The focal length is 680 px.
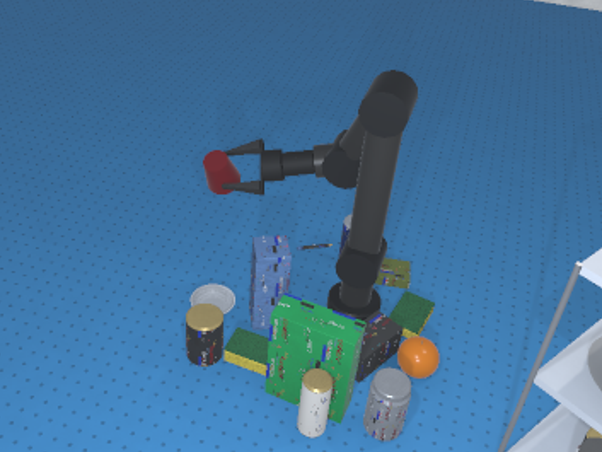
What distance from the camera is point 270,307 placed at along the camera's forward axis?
4.659 feet

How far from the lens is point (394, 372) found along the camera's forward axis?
4.060 ft

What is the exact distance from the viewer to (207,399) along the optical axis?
1305mm

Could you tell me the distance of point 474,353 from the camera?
1460 mm

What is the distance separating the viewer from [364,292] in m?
1.46

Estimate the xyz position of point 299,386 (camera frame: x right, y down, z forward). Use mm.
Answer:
(-4, 297, 1279)

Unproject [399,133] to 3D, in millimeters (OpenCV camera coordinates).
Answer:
(179, -167, 1227)

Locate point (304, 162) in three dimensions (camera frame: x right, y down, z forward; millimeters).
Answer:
(6, -129, 1378)

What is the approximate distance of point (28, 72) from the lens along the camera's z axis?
230.4 centimetres

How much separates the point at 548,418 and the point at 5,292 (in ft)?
3.76

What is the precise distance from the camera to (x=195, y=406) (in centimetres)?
129.1

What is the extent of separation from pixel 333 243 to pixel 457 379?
1.534 ft

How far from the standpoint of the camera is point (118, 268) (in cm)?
156.6

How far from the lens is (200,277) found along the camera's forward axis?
1568mm
